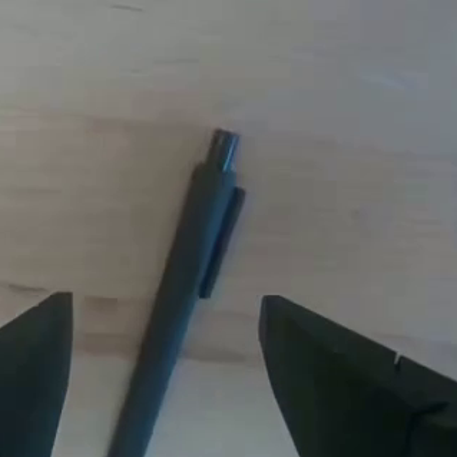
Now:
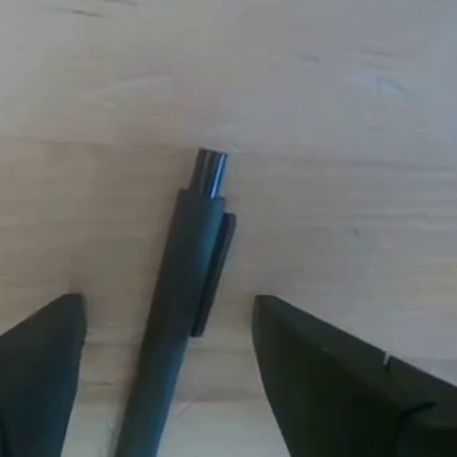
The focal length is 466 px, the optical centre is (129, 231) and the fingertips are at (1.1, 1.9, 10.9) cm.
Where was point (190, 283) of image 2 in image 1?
[200, 252]
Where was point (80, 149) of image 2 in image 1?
[115, 124]
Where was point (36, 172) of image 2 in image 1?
[76, 143]
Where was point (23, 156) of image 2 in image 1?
[68, 128]
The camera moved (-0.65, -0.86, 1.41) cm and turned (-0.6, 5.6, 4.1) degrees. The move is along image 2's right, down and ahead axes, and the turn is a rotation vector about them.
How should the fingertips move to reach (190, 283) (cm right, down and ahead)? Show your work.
Same point in image 1: (200, 252)
Lens distortion: small
Corrected for the turn = (200, 252) rotated by (0.6, -5.6, -4.1) degrees = (155, 243)
Disparity in y = 243 - 283 = -40 px
Pixels from centre = 243 - 231 = 12 px
Depth = (focal length × move down - pixels from centre × move ahead) / disparity = (466 × (-0.86) - 12 × 1.41) / (-40) = (-400.76 - 16.92) / (-40) = -417.68 / (-40) = 10.4 cm
Right of the camera = (x - centre x) × depth / focal length = (190 - 129) × 10.4 / 466 = 1.4 cm
Down from the camera = (y - centre y) × depth / focal length = (283 - 231) × 10.4 / 466 = 1.2 cm
From the fingertips = (right, down, depth) - fingertips = (1.4, 1.2, 10.4) - (1.1, 1.9, 10.9) = (0.3, -0.7, -0.5) cm
If I closed now, would that point be between the fingertips? yes
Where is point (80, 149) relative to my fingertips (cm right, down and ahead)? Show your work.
Same point in image 1: (115, 124)
Lens distortion: small
Corrected for the turn = (115, 124) rotated by (0.6, -5.6, -4.1) degrees = (61, 121)
Disparity in y = 121 - 149 = -28 px
Pixels from centre = 121 - 231 = -110 px
Depth = (focal length × move down - pixels from centre × move ahead) / disparity = (466 × (-0.86) - (-110) × 1.41) / (-28) = (-400.76 - (-155.1)) / (-28) = -245.66 / (-28) = 8.8 cm
Right of the camera = (x - centre x) × depth / focal length = (80 - 129) × 8.8 / 466 = -0.9 cm
Down from the camera = (y - centre y) × depth / focal length = (149 - 231) × 8.8 / 466 = -1.5 cm
From the fingertips = (right, down, depth) - fingertips = (-0.9, -1.5, 8.8) - (1.1, 1.9, 10.9) = (-2.0, -3.4, -2.1) cm
If I closed now, would that point be between the fingertips? no
